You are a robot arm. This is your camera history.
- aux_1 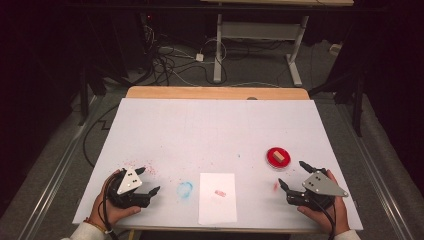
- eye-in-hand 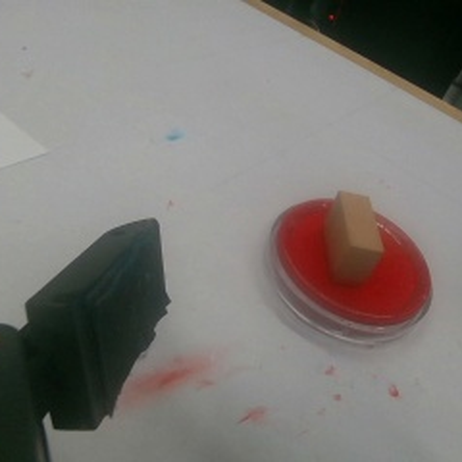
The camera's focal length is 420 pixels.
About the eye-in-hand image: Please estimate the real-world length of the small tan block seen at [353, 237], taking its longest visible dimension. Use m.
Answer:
About 0.040 metres
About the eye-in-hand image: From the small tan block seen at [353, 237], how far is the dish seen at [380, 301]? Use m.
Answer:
About 0.033 metres
